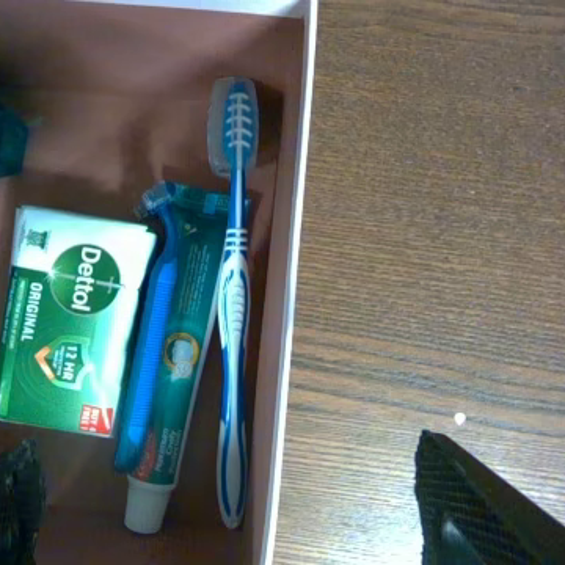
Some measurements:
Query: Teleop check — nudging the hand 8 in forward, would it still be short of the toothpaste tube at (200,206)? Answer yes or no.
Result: no
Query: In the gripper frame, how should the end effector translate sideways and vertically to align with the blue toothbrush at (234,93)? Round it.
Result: You'd move 1 cm to the right and 6 cm up.
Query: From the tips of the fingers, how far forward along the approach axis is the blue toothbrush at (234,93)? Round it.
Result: 13 cm or so.
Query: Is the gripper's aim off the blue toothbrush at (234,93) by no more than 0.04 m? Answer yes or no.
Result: no
